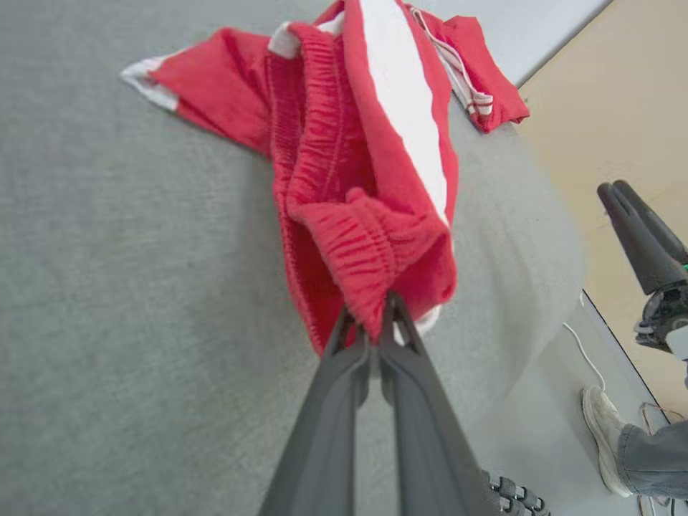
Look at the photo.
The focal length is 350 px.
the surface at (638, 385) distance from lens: 103.6cm
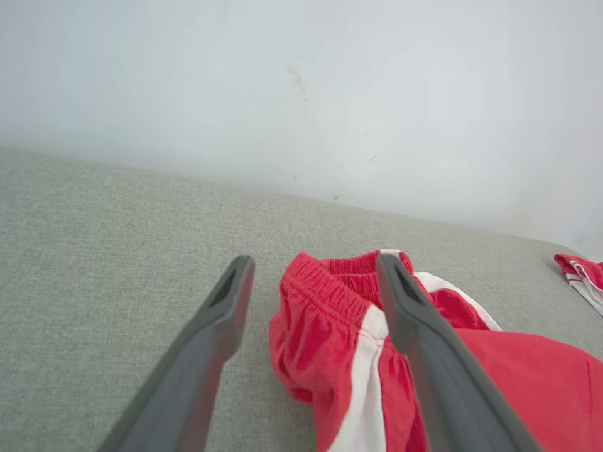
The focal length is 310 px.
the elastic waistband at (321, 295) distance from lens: 14.2cm
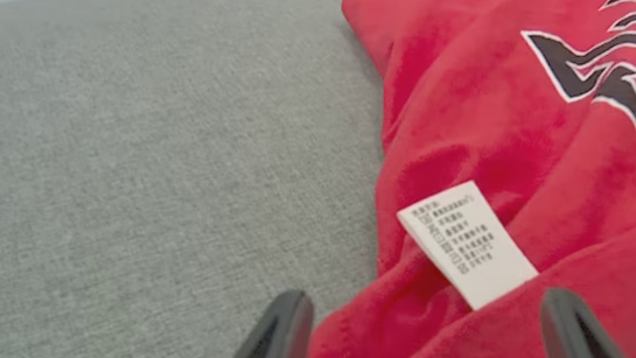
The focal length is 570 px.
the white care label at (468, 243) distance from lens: 13.7cm
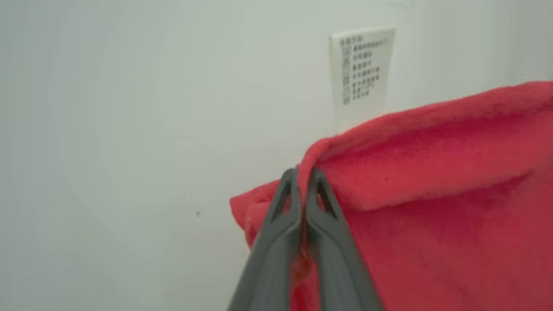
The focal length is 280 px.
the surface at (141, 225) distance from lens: 33.6cm
